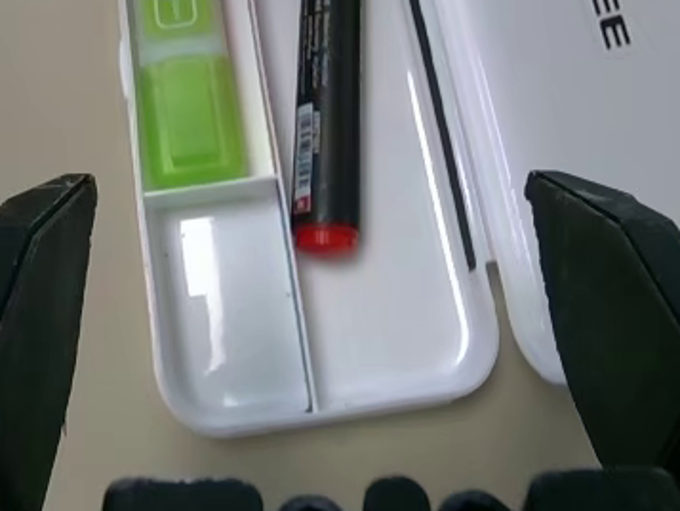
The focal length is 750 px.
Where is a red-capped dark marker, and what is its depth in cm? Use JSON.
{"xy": [324, 166], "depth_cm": 19.8}
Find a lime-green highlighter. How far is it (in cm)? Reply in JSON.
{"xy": [193, 143], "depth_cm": 20.4}
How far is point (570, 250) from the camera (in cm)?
10.4
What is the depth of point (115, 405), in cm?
19.8
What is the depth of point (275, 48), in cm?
22.2
